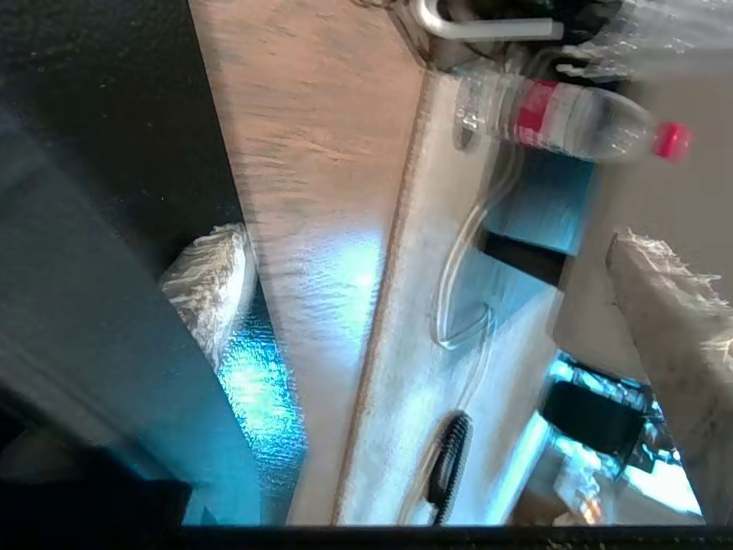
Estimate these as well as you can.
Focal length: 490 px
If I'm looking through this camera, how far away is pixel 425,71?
40.3 centimeters
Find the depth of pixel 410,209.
46.4 centimeters
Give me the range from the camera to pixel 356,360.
50.4 centimeters
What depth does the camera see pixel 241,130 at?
28.5 centimeters
